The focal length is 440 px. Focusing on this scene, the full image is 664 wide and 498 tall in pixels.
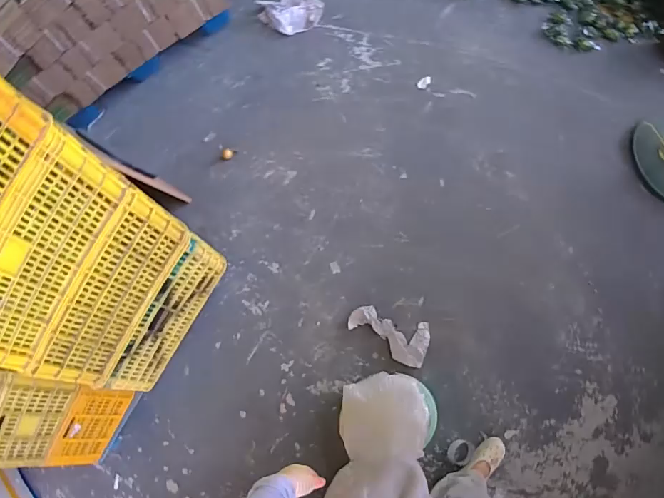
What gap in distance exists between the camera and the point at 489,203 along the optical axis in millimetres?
1522

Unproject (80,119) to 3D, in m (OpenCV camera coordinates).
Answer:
(-1.439, -0.734, 2.135)

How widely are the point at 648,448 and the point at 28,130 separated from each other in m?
2.016

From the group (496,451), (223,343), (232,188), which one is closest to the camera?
(496,451)

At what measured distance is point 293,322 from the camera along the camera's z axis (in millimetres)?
1553

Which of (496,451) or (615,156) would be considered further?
(615,156)

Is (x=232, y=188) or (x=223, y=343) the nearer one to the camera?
(x=223, y=343)

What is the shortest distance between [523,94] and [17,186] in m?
1.793

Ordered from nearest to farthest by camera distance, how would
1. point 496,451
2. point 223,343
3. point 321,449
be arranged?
point 496,451
point 321,449
point 223,343

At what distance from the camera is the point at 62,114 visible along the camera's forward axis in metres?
2.030

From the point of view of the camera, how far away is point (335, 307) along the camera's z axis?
5.015ft

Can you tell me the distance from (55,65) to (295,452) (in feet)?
6.828

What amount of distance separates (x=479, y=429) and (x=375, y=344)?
462 millimetres

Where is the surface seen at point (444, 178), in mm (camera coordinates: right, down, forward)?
(424, -263, 1601)

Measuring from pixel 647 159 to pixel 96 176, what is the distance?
1.913 meters

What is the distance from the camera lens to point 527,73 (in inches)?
65.56

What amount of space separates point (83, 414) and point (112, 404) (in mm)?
134

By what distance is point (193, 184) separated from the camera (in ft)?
6.155

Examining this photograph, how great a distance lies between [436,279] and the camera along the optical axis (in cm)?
150.4

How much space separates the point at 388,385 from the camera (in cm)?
115.8

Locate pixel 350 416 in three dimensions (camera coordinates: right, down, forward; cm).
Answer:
(5.2, 45.7, 113.7)

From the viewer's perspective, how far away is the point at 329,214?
1.656 meters

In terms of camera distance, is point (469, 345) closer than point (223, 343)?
Yes
